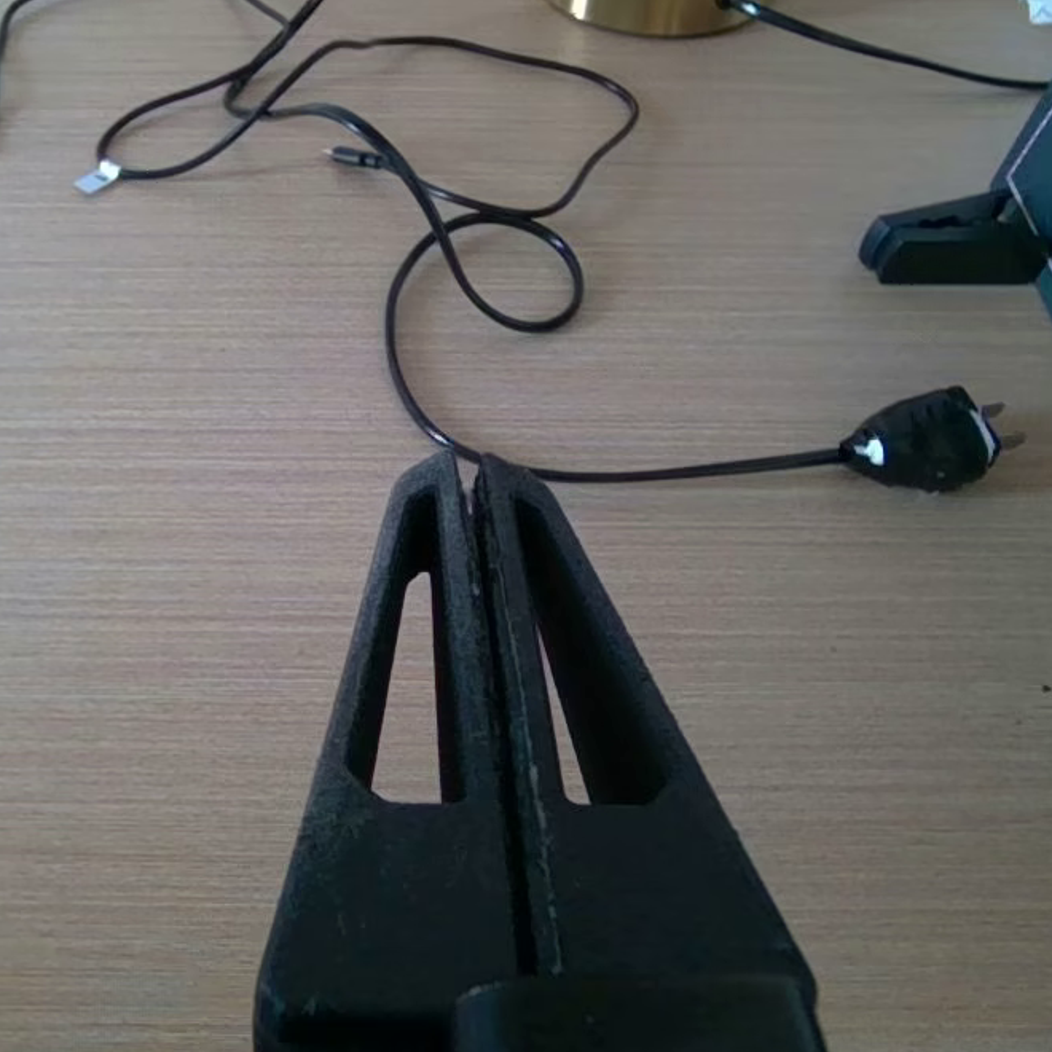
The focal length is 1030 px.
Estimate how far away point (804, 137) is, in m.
0.442
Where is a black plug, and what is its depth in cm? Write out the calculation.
Position in the image: (926, 445)
Edge pixels: (861, 472), (995, 417)
Size in pixels = sqrt((995 - 861)^2 + (472 - 417)^2) = 145 px
True size: about 4.9 cm
Distance from the camera = focal length * true size / size in pixels = 1030 * 4.9 / 145 = 34.8 cm
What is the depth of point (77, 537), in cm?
32.8
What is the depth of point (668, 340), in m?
0.378
